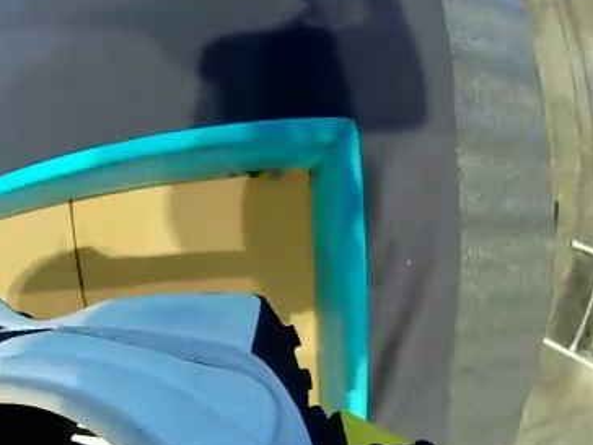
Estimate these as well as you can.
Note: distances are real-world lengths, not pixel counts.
The point at (473,382) lies at a distance from the point at (285,176) of about 10.5 inches.
The camera's distance to the point at (285,176) comes out to 10.4 inches.
The range from the camera to the point at (517,96) is 10.8 inches.
From where the picture was taken, the point at (303,196) is about 10.5 inches away.
The z-distance from the camera to the point at (225,66) is 10.3 inches.
The camera is separated from the point at (538,229) by 11.0 inches.
Looking through the camera, the point at (271,181) is about 10.4 inches away.
Going straight from the point at (538,229) to the point at (517,96) covers 5.2 inches.
